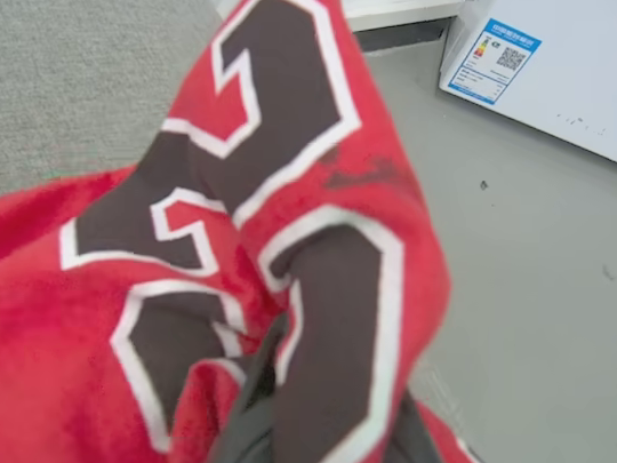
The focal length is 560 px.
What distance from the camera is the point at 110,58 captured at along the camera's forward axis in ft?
0.71

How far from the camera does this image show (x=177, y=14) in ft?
0.82

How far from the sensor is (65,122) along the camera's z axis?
0.629ft

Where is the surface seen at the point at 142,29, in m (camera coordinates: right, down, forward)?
(-0.067, -0.081, 0.235)

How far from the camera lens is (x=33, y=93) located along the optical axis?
7.67 inches

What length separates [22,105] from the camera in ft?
0.62

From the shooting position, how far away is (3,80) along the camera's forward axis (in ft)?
0.64

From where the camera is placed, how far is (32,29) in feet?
0.70

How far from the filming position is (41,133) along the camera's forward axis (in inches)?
7.30

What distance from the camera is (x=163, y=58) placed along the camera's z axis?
0.744ft
